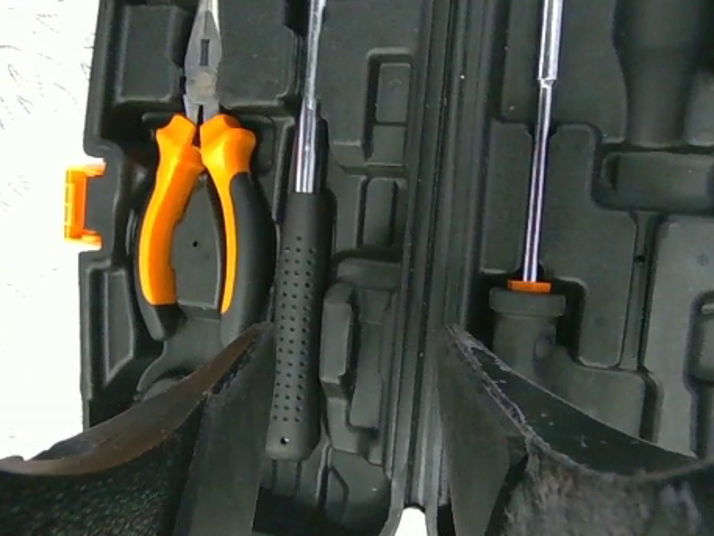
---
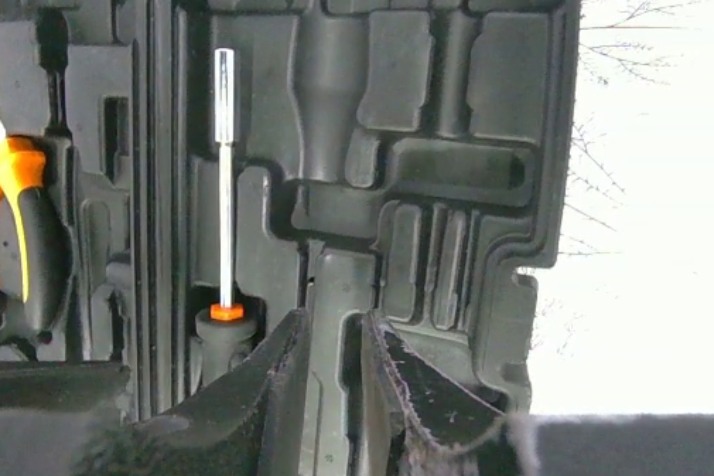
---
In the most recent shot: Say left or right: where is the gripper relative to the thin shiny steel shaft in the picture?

right

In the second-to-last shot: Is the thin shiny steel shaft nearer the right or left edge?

right

